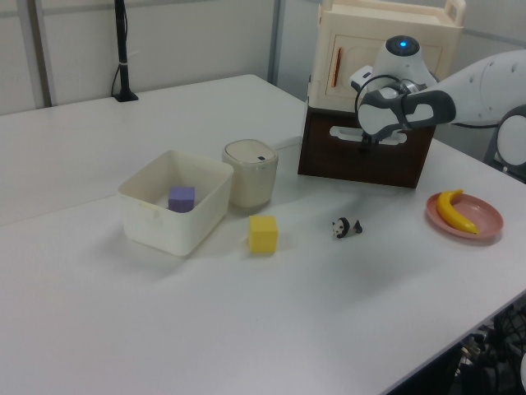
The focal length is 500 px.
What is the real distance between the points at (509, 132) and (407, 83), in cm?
37.8
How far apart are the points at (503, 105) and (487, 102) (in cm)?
2.8
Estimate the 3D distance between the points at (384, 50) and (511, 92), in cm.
34.3
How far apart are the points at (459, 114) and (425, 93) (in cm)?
7.3
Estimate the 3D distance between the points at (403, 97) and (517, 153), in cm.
30.5
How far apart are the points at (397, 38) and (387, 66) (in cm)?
6.1
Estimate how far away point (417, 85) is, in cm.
101.5
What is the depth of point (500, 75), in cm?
76.0
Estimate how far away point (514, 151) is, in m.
0.670
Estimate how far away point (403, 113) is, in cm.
93.3
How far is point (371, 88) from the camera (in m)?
1.127
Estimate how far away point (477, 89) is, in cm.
80.6
